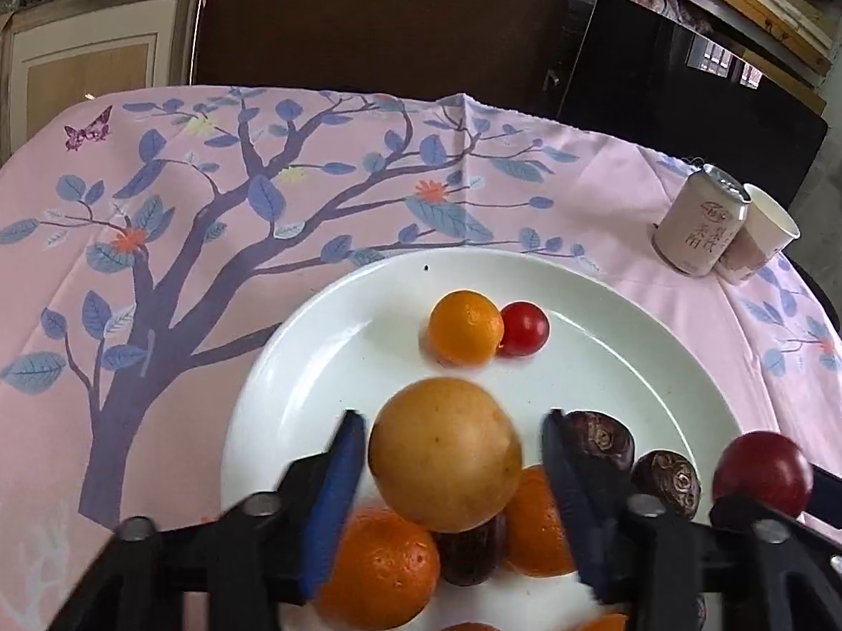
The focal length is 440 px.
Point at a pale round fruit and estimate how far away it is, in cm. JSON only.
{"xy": [444, 450], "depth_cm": 10.2}
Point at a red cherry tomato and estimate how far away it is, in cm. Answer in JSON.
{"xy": [528, 327], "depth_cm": 22.9}
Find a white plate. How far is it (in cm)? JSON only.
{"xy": [345, 350], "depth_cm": 20.2}
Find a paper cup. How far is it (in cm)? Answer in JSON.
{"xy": [770, 228], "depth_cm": 31.6}
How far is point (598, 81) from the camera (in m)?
0.897
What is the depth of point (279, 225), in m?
0.273
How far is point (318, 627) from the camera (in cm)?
11.8
